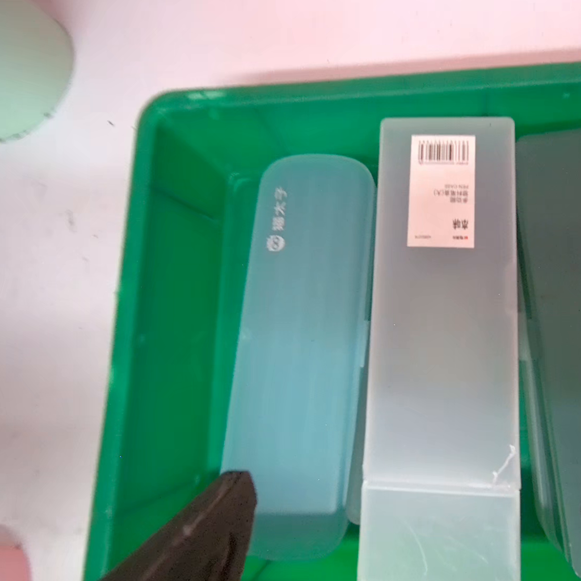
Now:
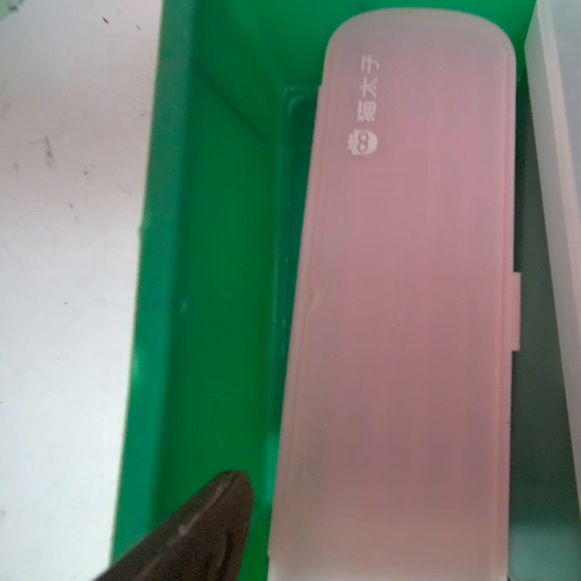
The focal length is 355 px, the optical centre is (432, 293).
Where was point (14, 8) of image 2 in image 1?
[48, 115]
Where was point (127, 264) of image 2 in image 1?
hidden
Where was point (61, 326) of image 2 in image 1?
[77, 342]
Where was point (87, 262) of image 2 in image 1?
[95, 298]
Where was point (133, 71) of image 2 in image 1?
[129, 161]
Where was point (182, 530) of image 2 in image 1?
on the gripper
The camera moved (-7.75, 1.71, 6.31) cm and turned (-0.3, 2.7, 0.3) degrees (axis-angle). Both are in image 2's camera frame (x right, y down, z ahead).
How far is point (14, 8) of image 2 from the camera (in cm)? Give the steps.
Match in image 1: (48, 115)
Lens distortion: small, but non-square pixels can throw off triangulation
Depth ~ 18.5 cm
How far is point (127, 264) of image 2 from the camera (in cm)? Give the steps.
Match in image 1: hidden, so can't triangulate
Depth ~ 16.4 cm
